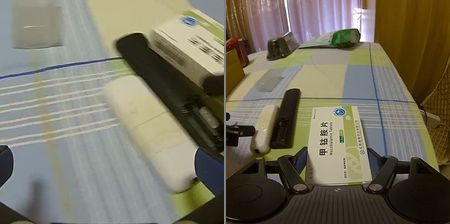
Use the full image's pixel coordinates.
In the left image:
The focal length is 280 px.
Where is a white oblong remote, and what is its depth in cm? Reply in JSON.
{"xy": [152, 130], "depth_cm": 21.2}
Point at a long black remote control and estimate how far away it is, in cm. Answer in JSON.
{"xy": [171, 89], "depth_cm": 24.5}
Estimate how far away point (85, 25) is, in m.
0.310
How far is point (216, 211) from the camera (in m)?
0.066
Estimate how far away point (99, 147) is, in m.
0.214
